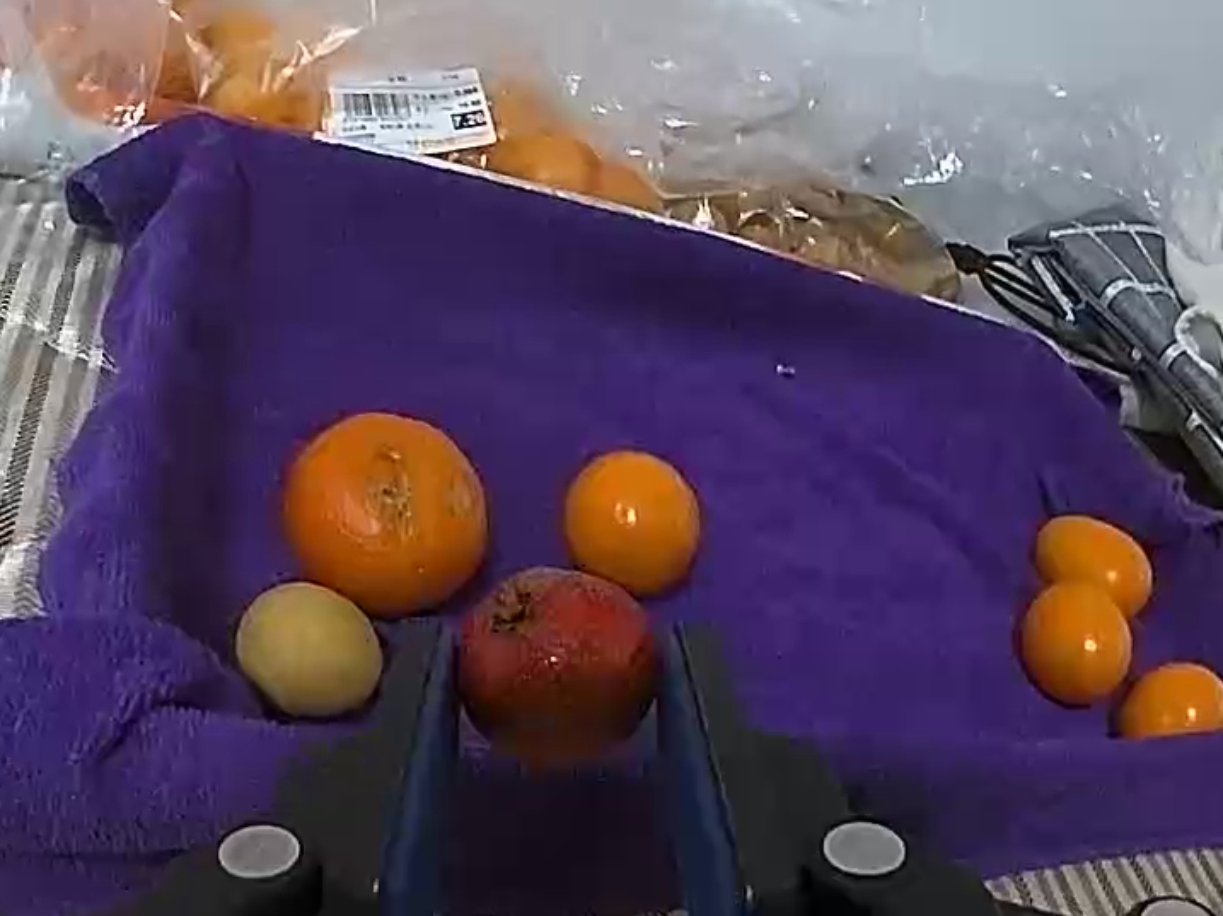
1. Making a two-panel strip of the small red fruit located at x=556, y=650 and the yellow-green fruit located at x=311, y=650 arranged as they are in the photo, which panel goes on the right, the small red fruit located at x=556, y=650 or the yellow-green fruit located at x=311, y=650?
the small red fruit
2. From the camera's view, which side of the small red fruit located at x=556, y=650 faces away from the yellow-green fruit located at x=311, y=650, left or right, so a sideways reach there won't hit the yellow-green fruit located at x=311, y=650?
right
3. If a depth cutoff kept only the closer of the small red fruit located at x=556, y=650 and the yellow-green fruit located at x=311, y=650, would the small red fruit located at x=556, y=650 be kept?
yes
